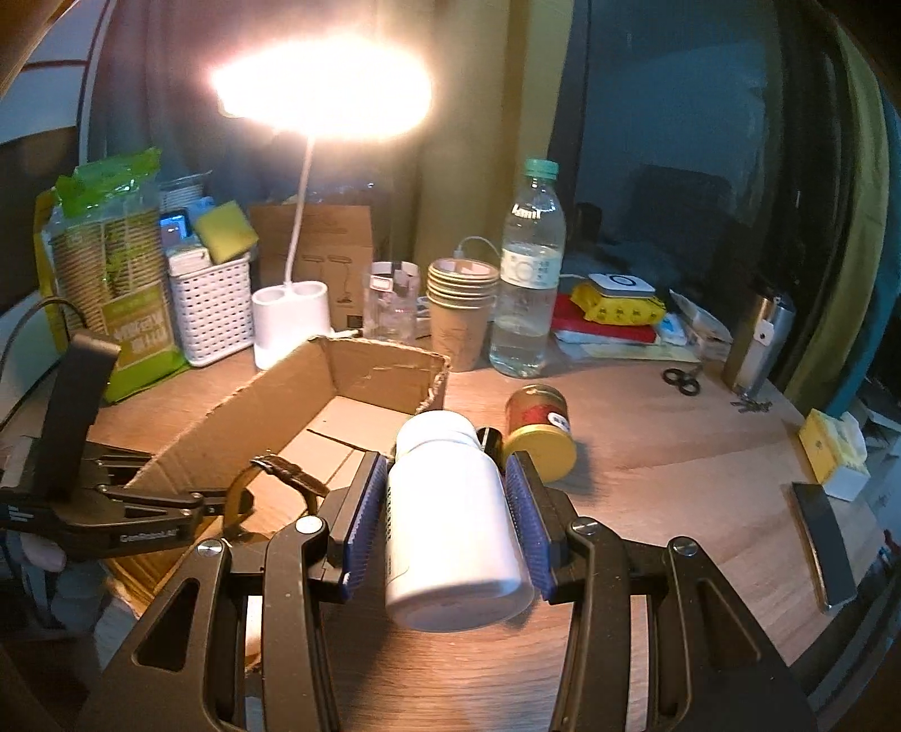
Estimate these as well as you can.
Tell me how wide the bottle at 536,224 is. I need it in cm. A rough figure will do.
About 6 cm across.
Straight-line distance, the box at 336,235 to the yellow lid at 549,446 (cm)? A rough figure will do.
roughly 32 cm
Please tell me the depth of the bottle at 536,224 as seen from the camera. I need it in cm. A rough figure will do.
Depth: 30 cm.
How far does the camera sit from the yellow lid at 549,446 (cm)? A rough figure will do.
Estimated at 24 cm.
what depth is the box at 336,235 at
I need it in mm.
I'd estimate 365 mm.
